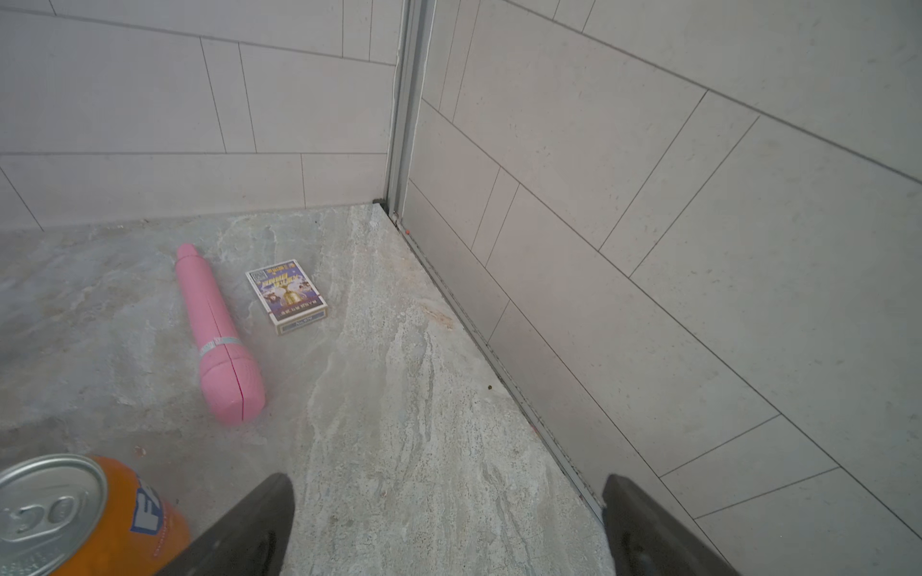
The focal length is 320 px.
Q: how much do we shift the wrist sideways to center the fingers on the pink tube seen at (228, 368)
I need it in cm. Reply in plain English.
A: The lateral move that lines the hand up with the pink tube seen at (228, 368) is 18.8 cm left.
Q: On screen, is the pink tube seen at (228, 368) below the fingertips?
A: No.
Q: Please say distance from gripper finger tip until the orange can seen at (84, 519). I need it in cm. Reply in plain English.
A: Measured at the fingertips, my distance to the orange can seen at (84, 519) is 18.4 cm.
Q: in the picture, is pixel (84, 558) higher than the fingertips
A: No.
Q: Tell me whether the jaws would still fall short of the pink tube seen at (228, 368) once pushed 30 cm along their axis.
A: no
